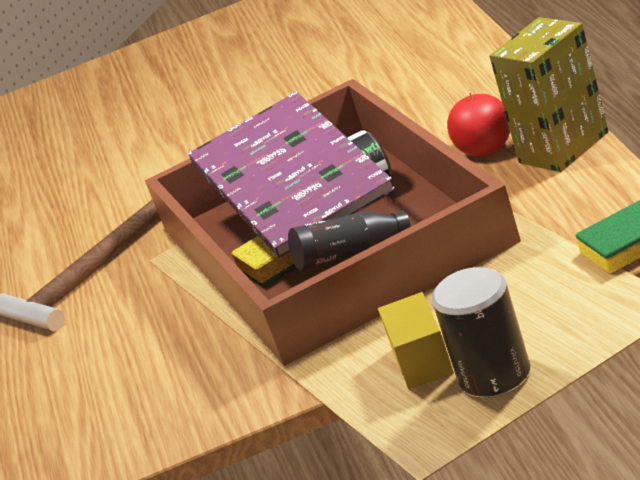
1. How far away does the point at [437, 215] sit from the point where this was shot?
Around 1.80 meters.
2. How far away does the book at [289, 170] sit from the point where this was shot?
Around 1.96 meters.
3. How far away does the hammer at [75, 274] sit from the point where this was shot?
Around 2.06 meters.
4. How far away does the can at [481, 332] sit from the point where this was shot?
Around 1.59 meters.
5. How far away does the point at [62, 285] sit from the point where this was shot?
Around 2.05 meters.
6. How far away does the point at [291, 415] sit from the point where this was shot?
Around 1.71 meters.
